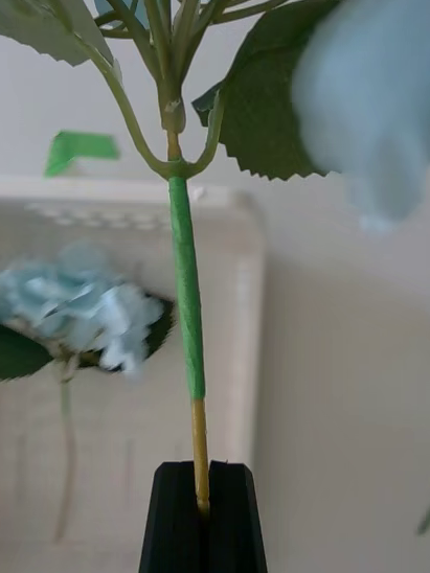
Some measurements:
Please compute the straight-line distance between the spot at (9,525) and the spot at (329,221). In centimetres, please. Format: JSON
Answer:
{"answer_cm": 44.3}
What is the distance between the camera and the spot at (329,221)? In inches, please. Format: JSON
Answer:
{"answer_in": 16.7}
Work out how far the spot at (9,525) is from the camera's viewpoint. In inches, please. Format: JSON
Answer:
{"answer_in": 16.1}
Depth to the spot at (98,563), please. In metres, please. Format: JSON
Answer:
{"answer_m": 0.396}
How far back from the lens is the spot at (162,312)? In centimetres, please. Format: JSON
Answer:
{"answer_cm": 39.4}
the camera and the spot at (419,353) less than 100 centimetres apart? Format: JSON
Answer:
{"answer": true}
